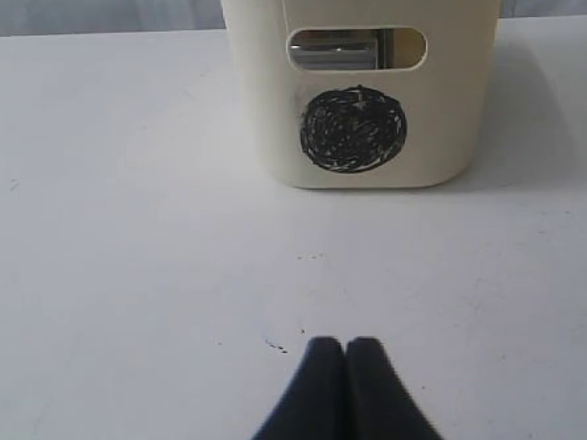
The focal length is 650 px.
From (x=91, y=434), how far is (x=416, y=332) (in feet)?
0.524

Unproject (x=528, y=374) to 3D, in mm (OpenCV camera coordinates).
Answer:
(111, 73, 303)

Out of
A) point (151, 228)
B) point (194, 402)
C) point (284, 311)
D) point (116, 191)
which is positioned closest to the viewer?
point (194, 402)

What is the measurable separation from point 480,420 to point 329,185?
198 millimetres

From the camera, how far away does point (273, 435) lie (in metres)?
0.084

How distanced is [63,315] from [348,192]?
0.632ft

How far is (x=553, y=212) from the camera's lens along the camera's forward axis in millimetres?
405

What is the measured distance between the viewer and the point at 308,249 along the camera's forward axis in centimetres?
39.3

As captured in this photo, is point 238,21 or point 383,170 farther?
point 383,170

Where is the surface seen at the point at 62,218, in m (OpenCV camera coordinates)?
(-0.152, -0.001, 0.442)

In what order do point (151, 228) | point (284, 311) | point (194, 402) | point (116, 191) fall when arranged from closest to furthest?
point (194, 402)
point (284, 311)
point (151, 228)
point (116, 191)

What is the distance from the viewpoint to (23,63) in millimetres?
665

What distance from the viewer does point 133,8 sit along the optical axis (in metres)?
0.760

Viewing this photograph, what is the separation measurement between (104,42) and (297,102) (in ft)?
1.236

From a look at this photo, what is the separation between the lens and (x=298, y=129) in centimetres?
41.0

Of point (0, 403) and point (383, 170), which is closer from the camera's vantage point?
point (0, 403)

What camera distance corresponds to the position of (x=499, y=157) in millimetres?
463

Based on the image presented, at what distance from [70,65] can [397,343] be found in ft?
1.559

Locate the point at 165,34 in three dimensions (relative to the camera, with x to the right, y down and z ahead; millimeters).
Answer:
(-135, -197, 700)

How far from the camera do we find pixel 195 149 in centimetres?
50.4

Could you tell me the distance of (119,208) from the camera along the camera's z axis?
0.446m

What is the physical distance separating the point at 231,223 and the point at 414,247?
0.391 feet

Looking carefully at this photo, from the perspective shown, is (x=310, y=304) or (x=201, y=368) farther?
(x=310, y=304)
